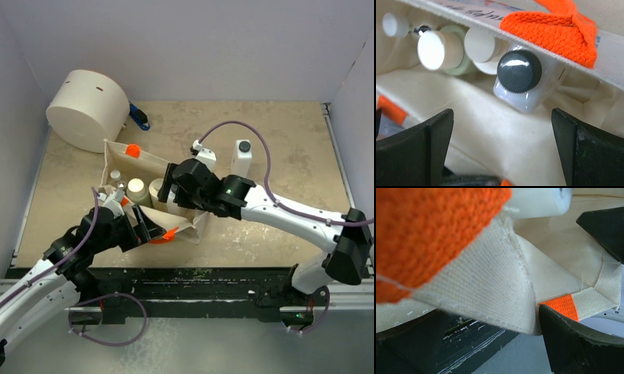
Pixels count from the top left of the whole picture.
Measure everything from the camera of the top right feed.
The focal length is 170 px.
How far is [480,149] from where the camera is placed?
0.699 feet

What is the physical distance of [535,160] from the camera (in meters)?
0.19

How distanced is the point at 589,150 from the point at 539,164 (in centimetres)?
11.3

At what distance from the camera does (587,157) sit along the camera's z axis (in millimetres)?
85

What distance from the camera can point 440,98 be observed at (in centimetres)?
24.0

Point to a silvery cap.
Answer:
[423,29]

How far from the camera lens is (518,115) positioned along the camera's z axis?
0.696 feet

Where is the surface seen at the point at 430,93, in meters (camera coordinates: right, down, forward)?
(-0.095, 0.000, 0.241)

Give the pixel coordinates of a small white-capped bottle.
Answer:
[395,24]

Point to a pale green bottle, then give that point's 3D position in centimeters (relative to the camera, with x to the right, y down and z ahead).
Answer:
[454,58], at (-5.6, -4.3, 21.7)

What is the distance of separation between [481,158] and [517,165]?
0.04 m

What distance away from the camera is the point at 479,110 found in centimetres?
23.1

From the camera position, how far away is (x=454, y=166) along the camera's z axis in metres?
0.21

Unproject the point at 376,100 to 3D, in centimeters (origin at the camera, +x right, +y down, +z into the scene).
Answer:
(-14.6, 0.9, 20.6)

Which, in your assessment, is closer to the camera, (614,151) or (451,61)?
(614,151)

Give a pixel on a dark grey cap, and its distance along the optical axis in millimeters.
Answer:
(519, 74), 136 millimeters

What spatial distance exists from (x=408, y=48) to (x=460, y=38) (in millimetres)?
112

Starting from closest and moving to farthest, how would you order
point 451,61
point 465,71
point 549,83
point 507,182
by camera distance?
point 549,83 → point 507,182 → point 451,61 → point 465,71

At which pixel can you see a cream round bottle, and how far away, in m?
(483, 45), 0.179 m

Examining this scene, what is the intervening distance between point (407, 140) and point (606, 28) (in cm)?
28.4

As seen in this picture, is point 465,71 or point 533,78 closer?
point 533,78

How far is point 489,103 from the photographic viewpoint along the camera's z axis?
0.23 m
